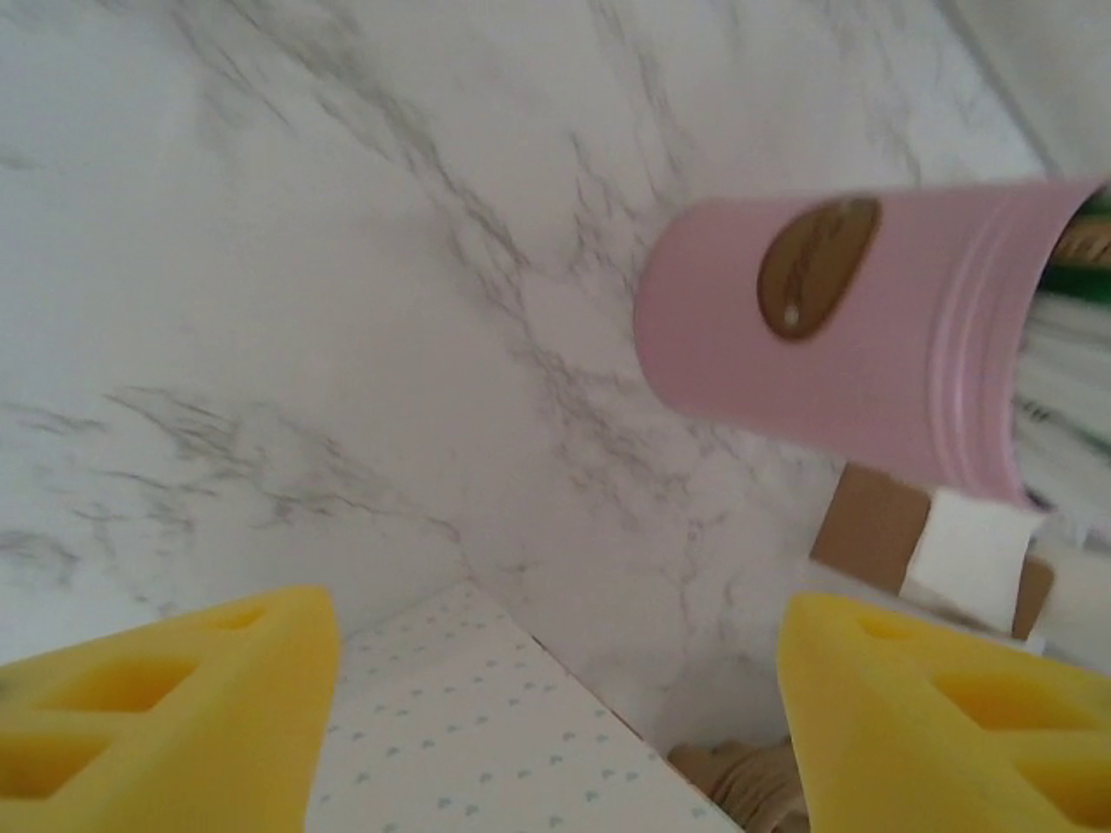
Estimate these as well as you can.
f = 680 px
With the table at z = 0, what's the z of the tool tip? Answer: 16.5 cm
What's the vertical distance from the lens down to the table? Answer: 23.6 cm
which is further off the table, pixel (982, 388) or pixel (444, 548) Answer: pixel (982, 388)
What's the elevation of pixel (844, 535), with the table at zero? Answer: 1.6 cm
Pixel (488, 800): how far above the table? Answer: 10.9 cm
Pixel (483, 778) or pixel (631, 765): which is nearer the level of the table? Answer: pixel (483, 778)
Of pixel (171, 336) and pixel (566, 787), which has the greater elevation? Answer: pixel (566, 787)
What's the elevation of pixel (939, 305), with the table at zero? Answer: 13.4 cm
